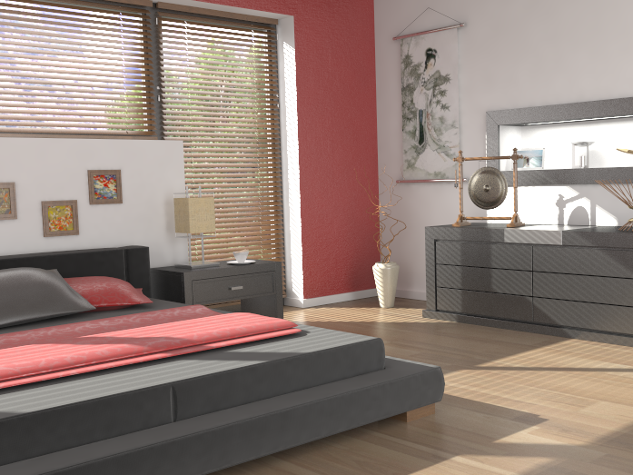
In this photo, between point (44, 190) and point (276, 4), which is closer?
point (44, 190)

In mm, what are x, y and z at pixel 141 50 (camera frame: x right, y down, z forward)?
(-1110, -1189, 5250)

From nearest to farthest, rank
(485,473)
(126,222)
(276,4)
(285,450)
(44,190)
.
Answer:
(485,473) < (285,450) < (44,190) < (126,222) < (276,4)

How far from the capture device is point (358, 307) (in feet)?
19.2

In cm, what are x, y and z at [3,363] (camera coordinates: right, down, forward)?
(-100, 41, 265)

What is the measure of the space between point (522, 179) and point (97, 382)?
3.53m

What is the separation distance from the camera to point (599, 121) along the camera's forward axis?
5.13 m

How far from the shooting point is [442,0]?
576 cm

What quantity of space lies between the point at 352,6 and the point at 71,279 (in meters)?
3.18

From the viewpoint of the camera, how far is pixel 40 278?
3.88 metres

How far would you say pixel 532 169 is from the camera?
5.38 meters

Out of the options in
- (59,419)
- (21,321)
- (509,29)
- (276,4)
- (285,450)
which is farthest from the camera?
(276,4)

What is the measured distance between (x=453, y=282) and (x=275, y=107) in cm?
189

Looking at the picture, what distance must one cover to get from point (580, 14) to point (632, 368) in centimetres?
234

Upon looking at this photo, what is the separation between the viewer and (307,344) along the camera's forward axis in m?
3.03

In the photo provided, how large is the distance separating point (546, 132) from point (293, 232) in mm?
1946

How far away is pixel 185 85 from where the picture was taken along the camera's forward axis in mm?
5473

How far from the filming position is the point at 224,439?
247 cm

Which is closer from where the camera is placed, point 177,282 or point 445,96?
point 177,282

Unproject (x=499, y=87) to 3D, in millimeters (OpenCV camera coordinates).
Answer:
(1246, -1018, 5422)

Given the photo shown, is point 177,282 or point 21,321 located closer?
point 21,321

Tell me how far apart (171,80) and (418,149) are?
1860mm

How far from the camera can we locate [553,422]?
2934 millimetres
